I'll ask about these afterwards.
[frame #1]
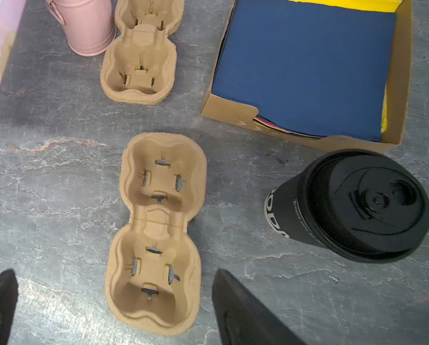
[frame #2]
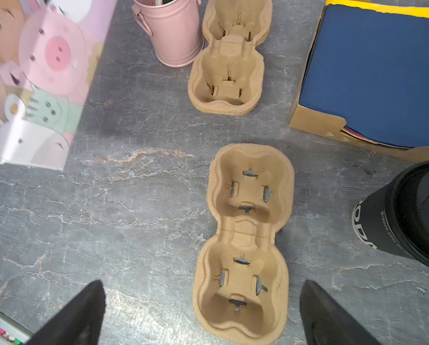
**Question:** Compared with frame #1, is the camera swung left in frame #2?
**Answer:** yes

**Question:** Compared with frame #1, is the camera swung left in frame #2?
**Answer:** yes

